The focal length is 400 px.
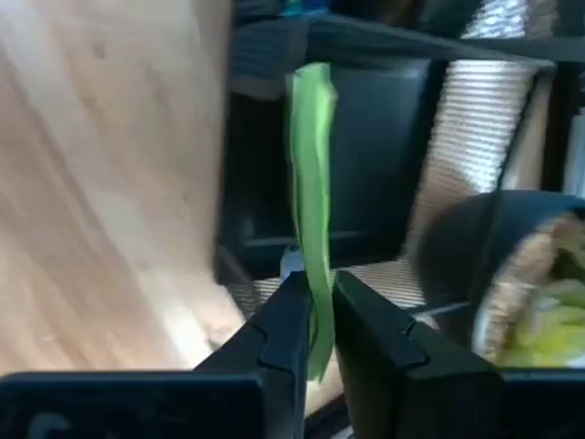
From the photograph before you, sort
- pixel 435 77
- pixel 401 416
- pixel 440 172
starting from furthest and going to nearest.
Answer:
pixel 440 172, pixel 435 77, pixel 401 416

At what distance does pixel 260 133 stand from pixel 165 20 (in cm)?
5.4

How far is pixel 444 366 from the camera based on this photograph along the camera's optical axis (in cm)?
6.0

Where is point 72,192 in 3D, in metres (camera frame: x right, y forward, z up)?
(-0.079, 0.141, 0.010)

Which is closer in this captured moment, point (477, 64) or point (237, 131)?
point (237, 131)

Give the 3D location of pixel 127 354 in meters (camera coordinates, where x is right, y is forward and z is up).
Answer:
(-0.074, 0.177, -0.061)

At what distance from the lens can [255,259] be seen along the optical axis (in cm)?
18.8

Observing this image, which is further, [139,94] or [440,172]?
[440,172]

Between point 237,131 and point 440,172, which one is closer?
point 237,131

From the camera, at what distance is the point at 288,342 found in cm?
6.6

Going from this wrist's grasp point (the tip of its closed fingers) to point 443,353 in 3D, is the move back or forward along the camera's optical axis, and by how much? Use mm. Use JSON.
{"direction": "back", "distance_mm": 46}

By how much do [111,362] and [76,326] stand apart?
0.085ft

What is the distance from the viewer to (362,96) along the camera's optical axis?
17.9 cm

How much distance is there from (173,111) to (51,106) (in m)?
0.040

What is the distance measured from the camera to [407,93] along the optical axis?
0.190 m

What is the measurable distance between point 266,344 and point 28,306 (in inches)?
5.06

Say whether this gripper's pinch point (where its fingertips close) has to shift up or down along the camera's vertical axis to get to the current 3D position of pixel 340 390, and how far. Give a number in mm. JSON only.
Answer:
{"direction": "down", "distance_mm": 86}

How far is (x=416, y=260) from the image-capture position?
0.804 feet

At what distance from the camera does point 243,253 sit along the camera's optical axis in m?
0.183

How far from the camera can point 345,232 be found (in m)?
0.209

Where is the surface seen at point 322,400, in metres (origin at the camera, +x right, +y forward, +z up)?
(0.018, 0.237, -0.108)

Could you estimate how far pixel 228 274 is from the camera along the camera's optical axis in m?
0.184

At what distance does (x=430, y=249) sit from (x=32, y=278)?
20.6 centimetres

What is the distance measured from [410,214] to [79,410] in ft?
0.689

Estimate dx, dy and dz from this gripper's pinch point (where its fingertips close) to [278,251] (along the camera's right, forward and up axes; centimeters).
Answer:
(-1.6, 8.5, 0.3)

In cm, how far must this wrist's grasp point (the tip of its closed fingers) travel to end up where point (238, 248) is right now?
8.0

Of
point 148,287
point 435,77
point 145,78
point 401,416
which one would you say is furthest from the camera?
point 435,77
